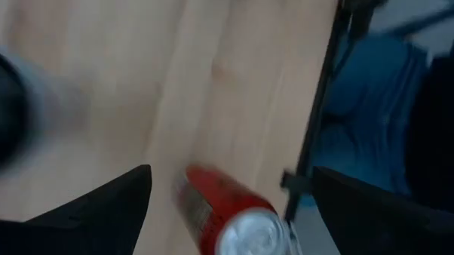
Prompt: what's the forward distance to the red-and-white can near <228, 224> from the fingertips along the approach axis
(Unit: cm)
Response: ~3.7 cm

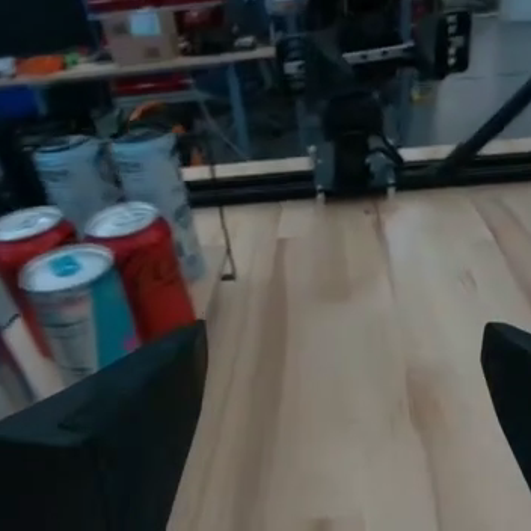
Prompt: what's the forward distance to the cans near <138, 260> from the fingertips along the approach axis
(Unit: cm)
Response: ~23.7 cm

